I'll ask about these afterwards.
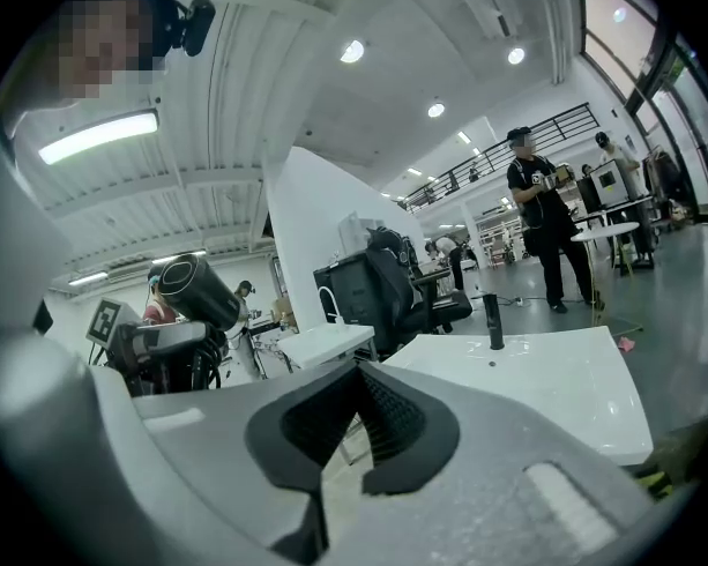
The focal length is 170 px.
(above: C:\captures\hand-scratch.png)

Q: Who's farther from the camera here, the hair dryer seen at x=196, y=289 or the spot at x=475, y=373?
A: spot at x=475, y=373
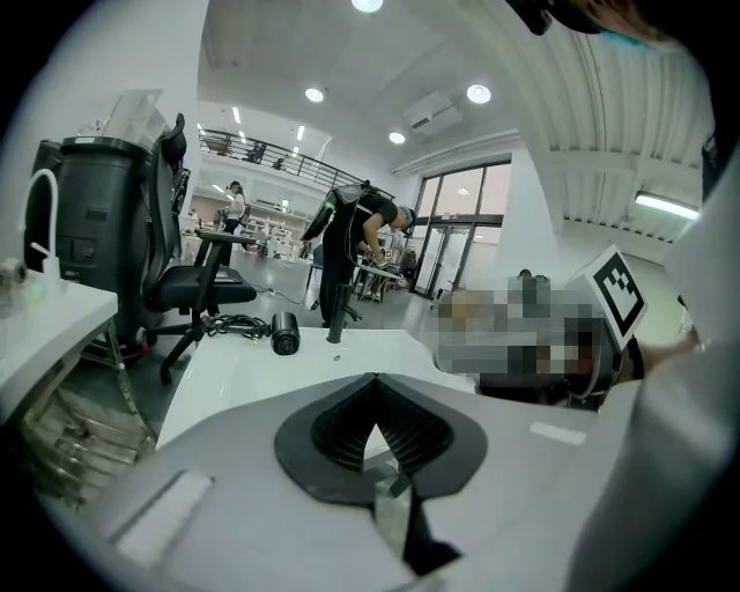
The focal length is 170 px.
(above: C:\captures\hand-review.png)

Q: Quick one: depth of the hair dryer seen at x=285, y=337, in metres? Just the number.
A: 0.37
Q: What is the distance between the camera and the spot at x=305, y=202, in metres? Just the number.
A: 5.13
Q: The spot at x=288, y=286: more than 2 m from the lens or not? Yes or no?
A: Yes.
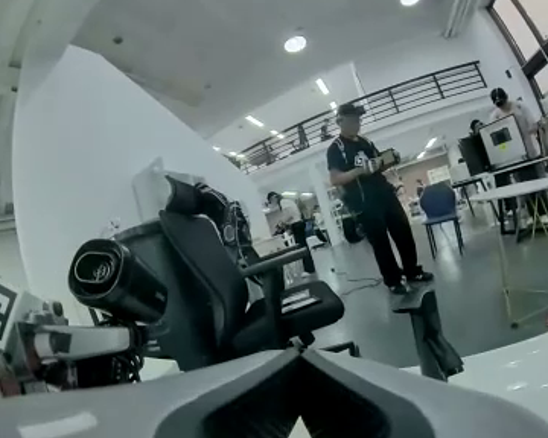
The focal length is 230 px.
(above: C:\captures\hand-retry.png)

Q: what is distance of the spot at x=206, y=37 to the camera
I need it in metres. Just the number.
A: 4.28
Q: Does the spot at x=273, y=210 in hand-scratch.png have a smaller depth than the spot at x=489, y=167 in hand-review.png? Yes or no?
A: Yes.
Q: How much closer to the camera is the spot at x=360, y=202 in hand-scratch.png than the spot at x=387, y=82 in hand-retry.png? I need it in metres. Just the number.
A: 1.63
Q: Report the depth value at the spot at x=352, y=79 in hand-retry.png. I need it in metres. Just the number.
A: 5.53
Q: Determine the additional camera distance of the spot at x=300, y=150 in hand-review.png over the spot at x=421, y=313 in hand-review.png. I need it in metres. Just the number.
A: 1.41
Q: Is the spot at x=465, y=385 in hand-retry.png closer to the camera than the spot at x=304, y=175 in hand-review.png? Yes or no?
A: Yes.
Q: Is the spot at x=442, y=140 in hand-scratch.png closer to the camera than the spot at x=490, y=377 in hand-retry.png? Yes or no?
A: No.
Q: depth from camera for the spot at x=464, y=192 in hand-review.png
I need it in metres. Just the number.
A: 4.36
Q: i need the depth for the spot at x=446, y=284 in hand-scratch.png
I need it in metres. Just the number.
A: 3.49
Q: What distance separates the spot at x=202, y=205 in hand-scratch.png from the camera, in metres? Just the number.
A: 2.09
